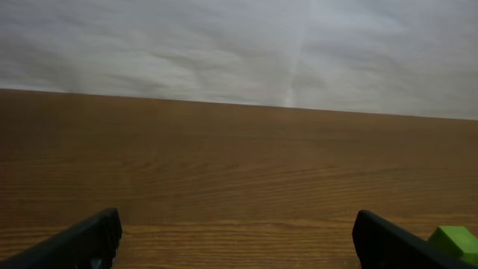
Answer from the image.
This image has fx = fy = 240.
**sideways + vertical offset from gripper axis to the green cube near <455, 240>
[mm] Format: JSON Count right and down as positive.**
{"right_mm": 190, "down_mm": 100}

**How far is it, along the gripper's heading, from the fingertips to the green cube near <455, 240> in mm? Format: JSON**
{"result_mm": 81}

